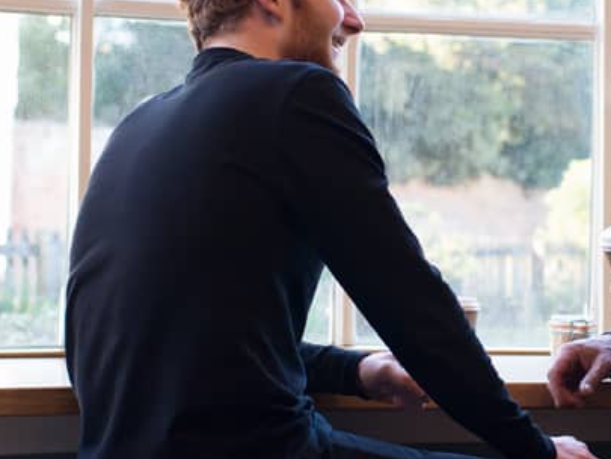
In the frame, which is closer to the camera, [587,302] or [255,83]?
[255,83]

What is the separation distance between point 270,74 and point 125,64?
134cm

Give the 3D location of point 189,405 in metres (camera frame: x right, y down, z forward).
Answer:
(-0.14, 0.21, 1.61)

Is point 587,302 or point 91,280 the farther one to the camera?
point 587,302

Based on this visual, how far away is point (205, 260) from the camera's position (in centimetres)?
164

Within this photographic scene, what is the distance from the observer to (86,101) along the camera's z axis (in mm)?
2944

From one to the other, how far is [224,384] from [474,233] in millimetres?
1566

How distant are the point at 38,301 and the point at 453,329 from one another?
1512mm

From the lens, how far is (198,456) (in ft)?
5.32

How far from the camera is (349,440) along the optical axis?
183cm

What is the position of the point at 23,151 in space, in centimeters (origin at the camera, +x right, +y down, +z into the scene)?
(-62, -17, 297)

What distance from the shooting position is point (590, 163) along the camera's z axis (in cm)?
311

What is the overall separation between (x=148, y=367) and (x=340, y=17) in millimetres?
623

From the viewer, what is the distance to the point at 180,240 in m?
1.64

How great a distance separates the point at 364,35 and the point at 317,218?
1.45 m

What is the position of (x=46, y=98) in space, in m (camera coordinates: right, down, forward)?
(-0.57, -0.29, 2.97)

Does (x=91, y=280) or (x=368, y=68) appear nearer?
(x=91, y=280)

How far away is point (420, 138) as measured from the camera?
309 centimetres

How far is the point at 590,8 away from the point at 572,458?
1556mm

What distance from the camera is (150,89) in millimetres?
2982

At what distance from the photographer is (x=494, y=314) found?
3.09m
